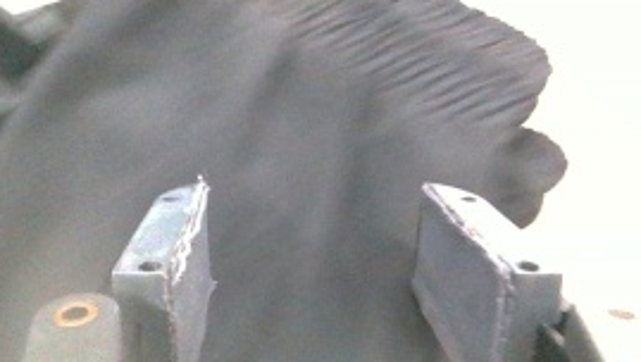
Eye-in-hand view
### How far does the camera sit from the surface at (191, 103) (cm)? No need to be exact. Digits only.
20

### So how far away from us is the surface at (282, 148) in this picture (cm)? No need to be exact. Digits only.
19

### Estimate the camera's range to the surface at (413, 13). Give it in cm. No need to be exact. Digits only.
24

